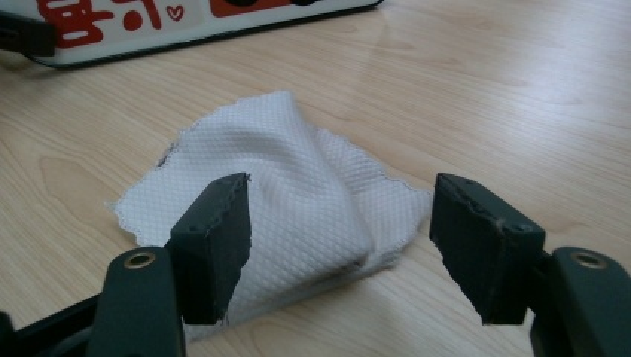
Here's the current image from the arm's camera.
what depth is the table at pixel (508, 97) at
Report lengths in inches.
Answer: 8.5
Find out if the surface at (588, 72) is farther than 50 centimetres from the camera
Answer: Nope
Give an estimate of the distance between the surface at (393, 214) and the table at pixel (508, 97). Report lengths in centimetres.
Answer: 12.3
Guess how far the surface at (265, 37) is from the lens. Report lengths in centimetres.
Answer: 26.9
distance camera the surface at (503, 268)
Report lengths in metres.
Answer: 0.068
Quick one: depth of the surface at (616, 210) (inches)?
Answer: 6.5
